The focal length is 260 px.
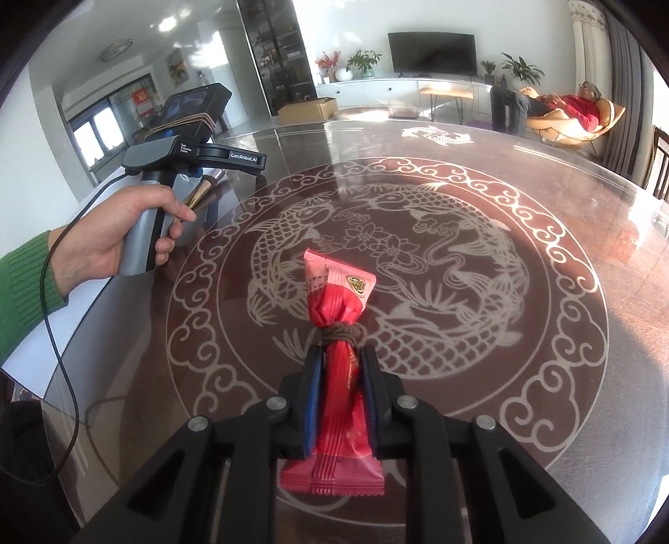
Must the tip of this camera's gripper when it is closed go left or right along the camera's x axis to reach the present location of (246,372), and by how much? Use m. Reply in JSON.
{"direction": "left", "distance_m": 0.054}

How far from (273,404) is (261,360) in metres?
0.07

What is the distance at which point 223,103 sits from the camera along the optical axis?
0.671 ft

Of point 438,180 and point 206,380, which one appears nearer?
point 206,380

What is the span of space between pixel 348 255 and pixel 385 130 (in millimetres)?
301

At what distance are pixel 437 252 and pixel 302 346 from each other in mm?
109

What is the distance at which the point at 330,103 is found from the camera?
2.26m

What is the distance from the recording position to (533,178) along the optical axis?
21.7 cm

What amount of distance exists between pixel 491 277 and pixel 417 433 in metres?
0.12

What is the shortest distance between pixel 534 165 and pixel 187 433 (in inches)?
16.03

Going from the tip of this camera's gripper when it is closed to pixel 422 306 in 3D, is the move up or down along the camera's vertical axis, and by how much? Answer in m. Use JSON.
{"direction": "up", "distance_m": 0.025}

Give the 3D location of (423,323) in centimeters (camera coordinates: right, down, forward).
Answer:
(4.7, 2.0, 13.7)

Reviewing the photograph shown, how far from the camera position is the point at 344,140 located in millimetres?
353

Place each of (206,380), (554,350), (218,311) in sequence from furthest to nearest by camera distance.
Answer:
(218,311), (206,380), (554,350)

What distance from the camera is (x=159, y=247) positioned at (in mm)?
205

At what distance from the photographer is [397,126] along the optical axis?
37.0 centimetres

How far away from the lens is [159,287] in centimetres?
20.7

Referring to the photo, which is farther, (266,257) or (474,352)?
(266,257)

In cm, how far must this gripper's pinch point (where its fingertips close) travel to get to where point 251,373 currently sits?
5.3

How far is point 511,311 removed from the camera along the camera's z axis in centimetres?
12.8

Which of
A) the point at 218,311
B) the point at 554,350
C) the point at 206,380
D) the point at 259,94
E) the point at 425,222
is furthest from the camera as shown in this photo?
the point at 259,94

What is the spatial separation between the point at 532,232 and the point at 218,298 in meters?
0.26

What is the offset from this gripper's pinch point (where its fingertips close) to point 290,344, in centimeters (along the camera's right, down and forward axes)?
(-2.9, -0.4, 1.5)

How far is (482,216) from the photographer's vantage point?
0.609ft

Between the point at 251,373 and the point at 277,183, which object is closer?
the point at 251,373

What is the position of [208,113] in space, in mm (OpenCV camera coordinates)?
(-131, -175, 191)

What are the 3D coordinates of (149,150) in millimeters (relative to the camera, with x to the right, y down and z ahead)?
(-182, -132, 172)
